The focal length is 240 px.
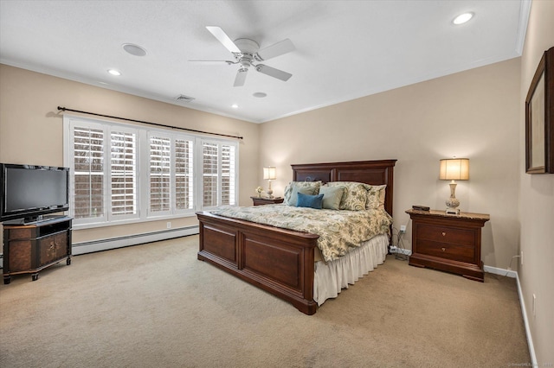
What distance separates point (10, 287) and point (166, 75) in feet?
11.1

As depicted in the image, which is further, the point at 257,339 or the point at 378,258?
the point at 378,258

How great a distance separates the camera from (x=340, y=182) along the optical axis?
4379 millimetres

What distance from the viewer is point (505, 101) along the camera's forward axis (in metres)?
3.13

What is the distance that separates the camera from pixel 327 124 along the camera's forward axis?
5.12m

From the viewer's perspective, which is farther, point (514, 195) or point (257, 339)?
point (514, 195)

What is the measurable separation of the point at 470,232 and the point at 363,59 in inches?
104

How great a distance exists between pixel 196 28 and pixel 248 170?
413cm

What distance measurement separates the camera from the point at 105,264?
3.54 meters

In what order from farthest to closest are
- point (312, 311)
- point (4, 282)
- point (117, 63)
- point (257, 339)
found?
point (117, 63) → point (4, 282) → point (312, 311) → point (257, 339)

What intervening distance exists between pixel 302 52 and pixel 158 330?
3.40 meters

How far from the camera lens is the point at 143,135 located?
4617mm

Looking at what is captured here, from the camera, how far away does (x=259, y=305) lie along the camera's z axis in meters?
2.43

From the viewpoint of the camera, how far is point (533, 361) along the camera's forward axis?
162 cm

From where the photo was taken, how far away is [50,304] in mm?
2418

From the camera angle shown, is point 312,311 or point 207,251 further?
point 207,251

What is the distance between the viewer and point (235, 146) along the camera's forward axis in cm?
616

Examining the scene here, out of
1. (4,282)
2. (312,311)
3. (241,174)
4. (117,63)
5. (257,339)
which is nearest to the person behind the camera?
(257,339)

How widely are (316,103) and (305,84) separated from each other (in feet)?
3.51

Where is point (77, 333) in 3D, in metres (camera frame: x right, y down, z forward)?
(-1.64, 1.24, 1.97)

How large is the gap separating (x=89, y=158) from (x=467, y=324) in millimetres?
5440

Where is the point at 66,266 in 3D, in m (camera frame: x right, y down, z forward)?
(-3.04, 1.19, 3.46)

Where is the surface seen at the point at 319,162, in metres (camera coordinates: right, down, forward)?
(0.94, -0.46, 5.24)
